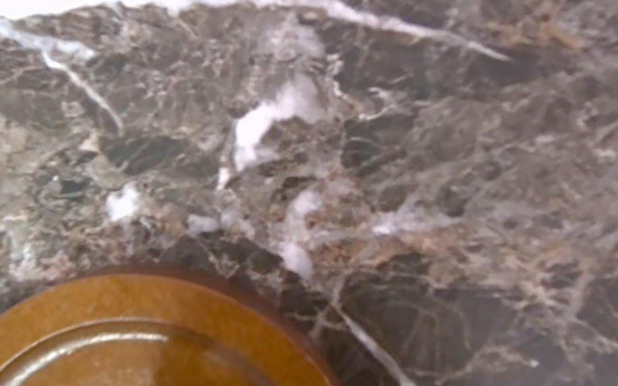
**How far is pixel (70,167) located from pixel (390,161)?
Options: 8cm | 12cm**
8cm

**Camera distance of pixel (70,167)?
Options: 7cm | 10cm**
10cm

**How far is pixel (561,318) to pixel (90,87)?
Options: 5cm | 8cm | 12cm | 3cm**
12cm

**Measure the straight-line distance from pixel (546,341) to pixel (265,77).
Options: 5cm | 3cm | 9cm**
9cm

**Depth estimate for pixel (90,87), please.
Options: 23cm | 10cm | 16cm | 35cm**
10cm

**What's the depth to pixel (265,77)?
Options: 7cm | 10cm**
10cm

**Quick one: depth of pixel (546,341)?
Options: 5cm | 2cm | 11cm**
11cm

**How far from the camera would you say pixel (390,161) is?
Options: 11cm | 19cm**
11cm

